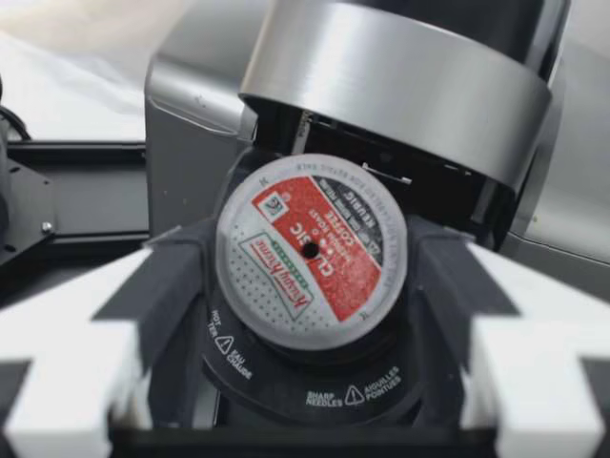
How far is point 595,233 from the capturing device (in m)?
0.253

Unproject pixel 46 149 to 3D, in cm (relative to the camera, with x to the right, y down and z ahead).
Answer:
(-28.4, -9.8, 67.3)

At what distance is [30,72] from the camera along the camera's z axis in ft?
2.699

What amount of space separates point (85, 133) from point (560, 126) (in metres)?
0.607

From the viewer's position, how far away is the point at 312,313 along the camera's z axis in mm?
119

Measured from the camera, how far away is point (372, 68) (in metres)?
0.160

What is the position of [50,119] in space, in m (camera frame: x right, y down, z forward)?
(-0.310, -0.145, 0.745)

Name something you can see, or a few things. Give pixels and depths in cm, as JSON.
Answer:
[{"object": "capsule container", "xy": [315, 386], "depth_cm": 20.0}]

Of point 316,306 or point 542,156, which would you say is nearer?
point 316,306

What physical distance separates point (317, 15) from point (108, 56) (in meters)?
0.773

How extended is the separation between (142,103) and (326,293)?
0.767m

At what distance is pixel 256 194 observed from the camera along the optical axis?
0.395 ft

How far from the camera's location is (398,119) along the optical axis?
0.524ft

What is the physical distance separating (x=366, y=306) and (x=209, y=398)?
28.4 centimetres

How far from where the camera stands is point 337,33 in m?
0.163

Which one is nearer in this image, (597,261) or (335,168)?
(335,168)

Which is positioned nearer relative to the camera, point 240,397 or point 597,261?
point 240,397

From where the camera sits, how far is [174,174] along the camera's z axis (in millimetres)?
296
